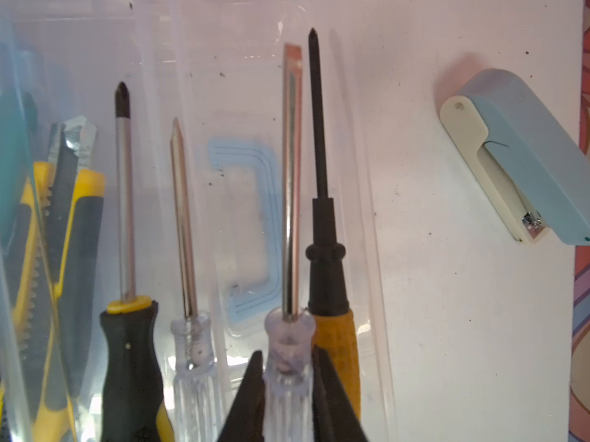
Question: Relative to the grey-blue stapler, is the camera's pointing error a leftward one?
Answer: yes

Question: Would rotating the camera to the left push the grey-blue stapler further from the centre of view?
Answer: yes

